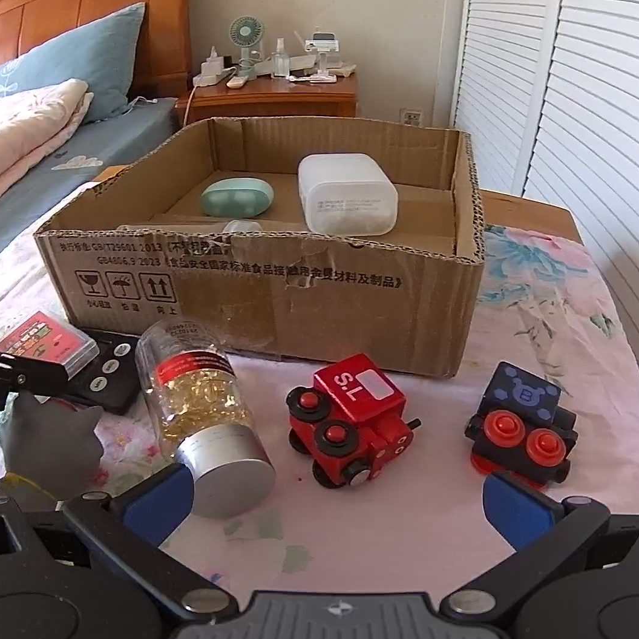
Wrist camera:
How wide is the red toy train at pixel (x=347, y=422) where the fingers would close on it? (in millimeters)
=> about 51 mm
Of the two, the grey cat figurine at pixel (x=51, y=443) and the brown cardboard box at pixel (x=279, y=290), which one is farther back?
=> the brown cardboard box
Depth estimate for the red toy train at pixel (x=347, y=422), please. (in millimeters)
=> about 190 mm
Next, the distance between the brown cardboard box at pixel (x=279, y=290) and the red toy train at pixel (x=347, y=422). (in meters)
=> about 0.072 m
